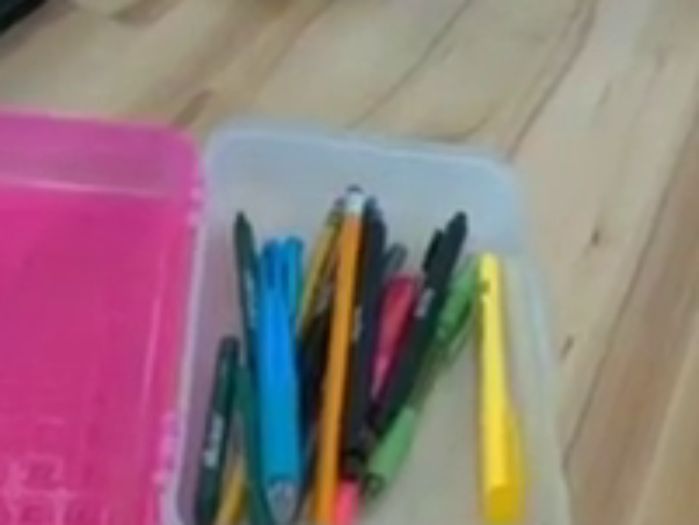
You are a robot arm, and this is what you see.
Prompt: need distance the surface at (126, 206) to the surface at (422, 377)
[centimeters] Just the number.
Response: 15.0

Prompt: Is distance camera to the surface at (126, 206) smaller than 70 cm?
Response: yes

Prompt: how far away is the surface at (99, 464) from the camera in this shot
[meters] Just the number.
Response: 0.415

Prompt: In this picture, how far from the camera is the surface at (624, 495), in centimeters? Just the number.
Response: 42.5

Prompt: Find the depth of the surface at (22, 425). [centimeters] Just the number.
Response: 42.6

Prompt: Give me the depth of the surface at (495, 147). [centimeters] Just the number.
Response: 57.8

